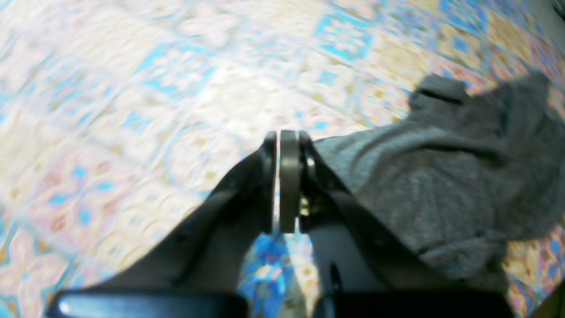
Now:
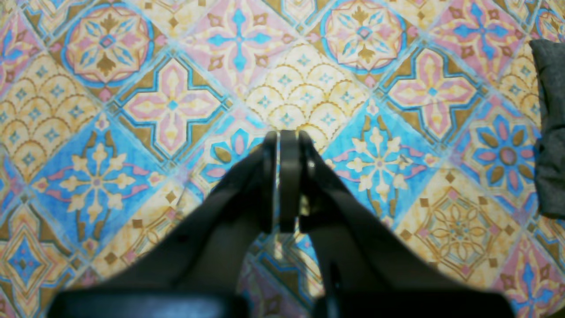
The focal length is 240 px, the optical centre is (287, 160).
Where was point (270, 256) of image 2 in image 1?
out of view
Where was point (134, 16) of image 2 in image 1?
out of view
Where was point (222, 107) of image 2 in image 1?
[69, 271]
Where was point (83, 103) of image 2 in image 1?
out of view
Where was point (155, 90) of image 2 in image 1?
out of view
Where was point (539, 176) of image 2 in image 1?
hidden
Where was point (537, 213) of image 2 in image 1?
hidden
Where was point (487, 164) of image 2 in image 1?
hidden
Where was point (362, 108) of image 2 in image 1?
hidden
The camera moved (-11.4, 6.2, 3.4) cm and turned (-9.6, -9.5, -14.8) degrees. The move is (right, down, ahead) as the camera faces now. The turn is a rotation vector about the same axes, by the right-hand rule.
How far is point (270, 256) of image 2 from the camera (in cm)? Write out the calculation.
In image 1: out of view, so can't triangulate
Depth ~ 20.2 cm
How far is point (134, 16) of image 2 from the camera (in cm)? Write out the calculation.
In image 1: out of view, so can't triangulate
Depth ~ 23.4 cm
